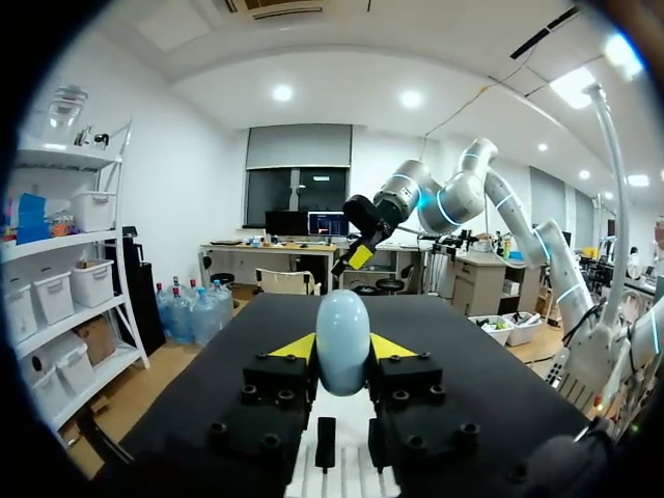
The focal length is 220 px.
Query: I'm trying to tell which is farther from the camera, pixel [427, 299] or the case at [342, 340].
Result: pixel [427, 299]
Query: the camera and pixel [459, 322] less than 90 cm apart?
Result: yes
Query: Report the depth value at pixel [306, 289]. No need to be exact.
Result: 159 cm
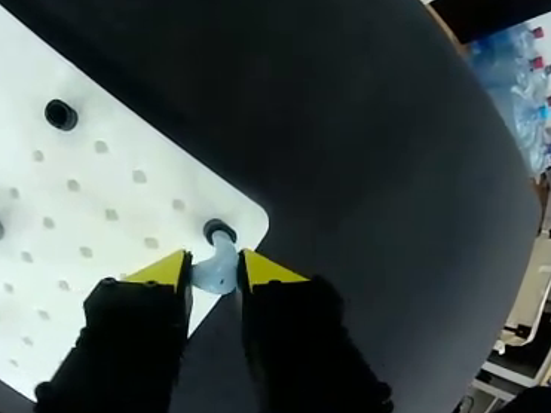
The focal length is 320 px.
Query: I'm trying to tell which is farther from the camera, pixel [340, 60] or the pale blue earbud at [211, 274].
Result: pixel [340, 60]
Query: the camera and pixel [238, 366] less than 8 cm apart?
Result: no
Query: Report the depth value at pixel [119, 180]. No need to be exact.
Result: 11 cm
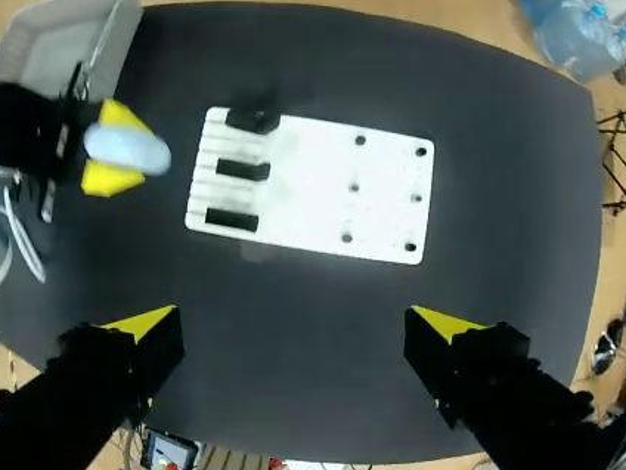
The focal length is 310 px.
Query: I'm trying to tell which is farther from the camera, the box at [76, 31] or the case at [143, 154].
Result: the box
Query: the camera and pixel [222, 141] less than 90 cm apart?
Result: yes
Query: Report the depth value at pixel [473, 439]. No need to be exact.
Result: 39 cm
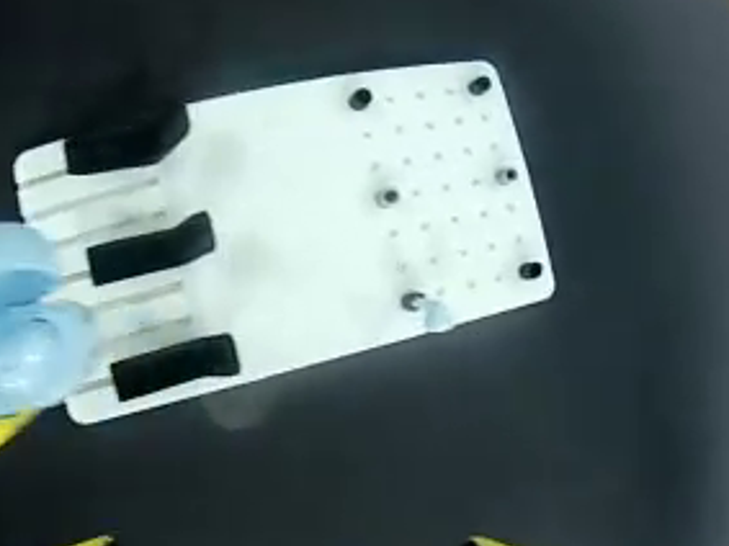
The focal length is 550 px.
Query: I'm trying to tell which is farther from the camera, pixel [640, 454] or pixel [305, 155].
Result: pixel [640, 454]
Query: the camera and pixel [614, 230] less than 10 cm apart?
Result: no
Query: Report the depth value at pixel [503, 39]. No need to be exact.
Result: 35 cm
